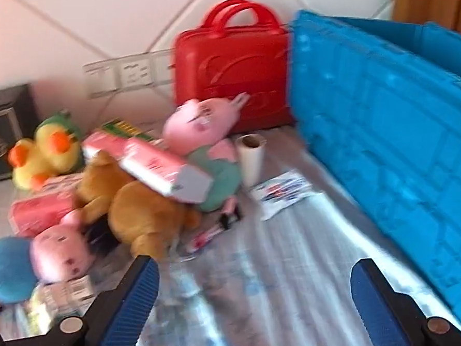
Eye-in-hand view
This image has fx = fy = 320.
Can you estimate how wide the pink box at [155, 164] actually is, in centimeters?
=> 5.4 centimeters
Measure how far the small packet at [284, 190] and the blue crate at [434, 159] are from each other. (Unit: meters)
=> 0.278 meters
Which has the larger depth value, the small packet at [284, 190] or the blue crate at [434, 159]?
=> the small packet
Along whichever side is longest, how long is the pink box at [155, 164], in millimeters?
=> 138 millimeters
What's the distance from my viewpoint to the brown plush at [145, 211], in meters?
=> 0.402 meters
